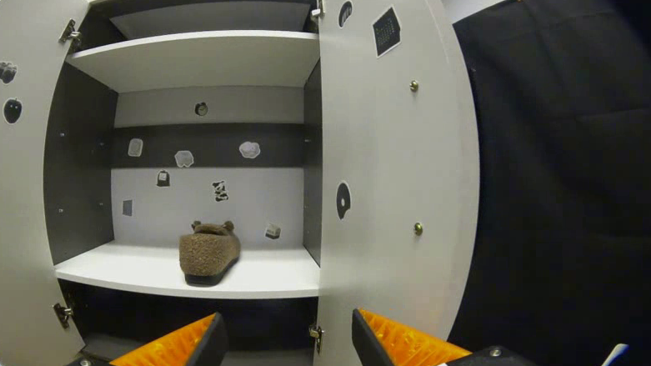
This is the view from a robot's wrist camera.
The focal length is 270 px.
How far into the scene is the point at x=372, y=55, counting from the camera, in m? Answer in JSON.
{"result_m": 0.223}
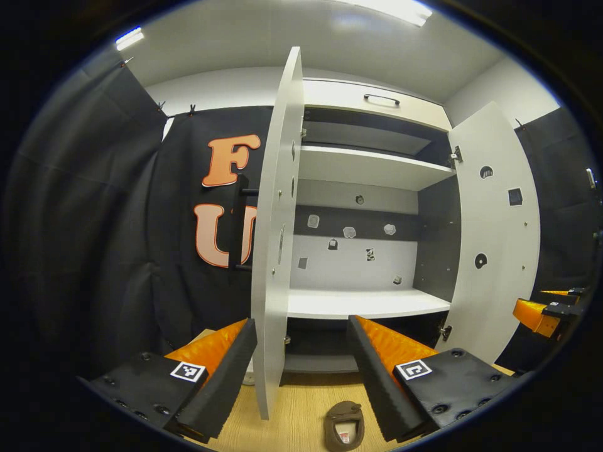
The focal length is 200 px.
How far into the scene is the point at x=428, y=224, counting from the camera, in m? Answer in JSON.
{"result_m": 0.672}
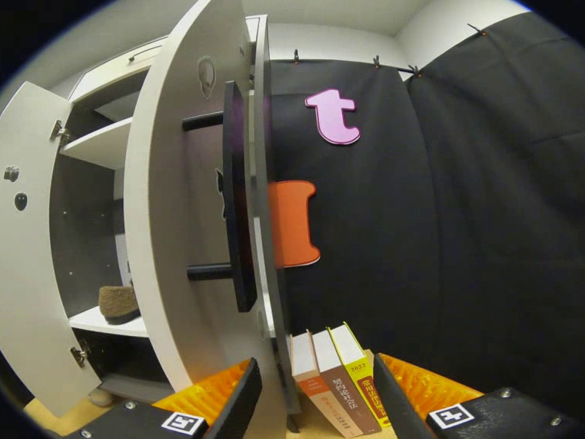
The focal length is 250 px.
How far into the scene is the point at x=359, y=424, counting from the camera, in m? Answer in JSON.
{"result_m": 0.307}
